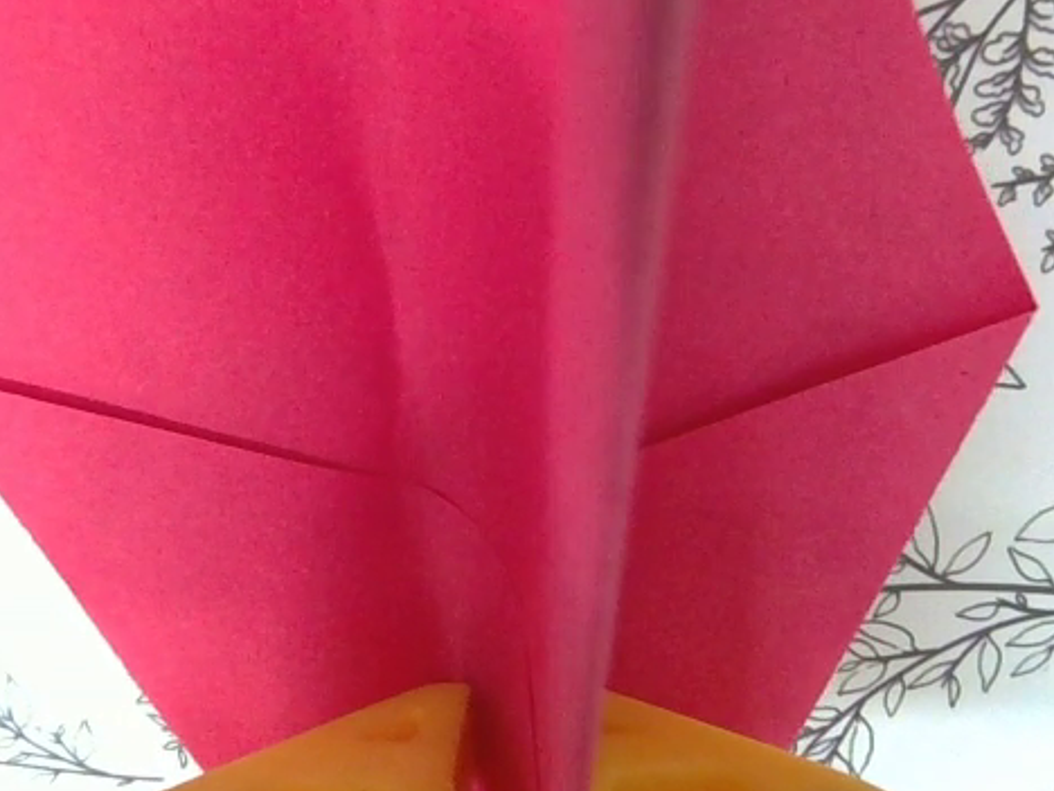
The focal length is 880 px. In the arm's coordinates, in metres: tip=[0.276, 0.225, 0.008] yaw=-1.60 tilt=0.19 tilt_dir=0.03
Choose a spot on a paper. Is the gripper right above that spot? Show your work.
Paper: pixel (329, 219)
Where the gripper would land: (499, 717)
Gap right in the picture ≈ -0.014 m
Gap up in the picture ≈ 0.053 m
Picture right, in the arm's axes = (cos(yaw), sin(yaw)) = (cos(-1.60), sin(-1.60)) = (-0.029, -1.000)
Picture up, in the arm's axes = (-sin(yaw), cos(yaw)) = (1.000, -0.029)
Move = gap right × picture right + gap up × picture up = -0.014 × (-0.029, -1.000) + 0.053 × (1.000, -0.029) = (0.053, 0.012) m
Goal = tip + move = (0.276, 0.225) + (0.053, 0.012) = (0.329, 0.237) m
Distance to move = √(0.053² + 0.012²) = 0.054 m
Lined up (within 0.02 m)? 0.054 ≥ 0.02, so no
